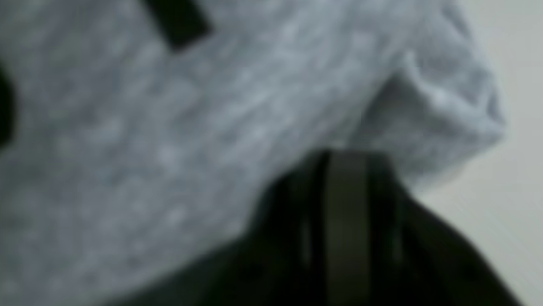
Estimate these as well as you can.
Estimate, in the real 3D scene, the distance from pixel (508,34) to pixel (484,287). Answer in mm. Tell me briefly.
Straight line: 70 mm.

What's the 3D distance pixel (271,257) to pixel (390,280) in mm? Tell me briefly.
~21 mm

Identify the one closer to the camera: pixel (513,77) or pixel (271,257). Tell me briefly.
Pixel (271,257), by the look of it.

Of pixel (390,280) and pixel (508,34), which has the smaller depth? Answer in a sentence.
Pixel (390,280) sits closer.

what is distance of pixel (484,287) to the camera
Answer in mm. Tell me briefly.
About 71 mm from the camera.

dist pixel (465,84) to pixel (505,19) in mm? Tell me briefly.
About 26 mm.

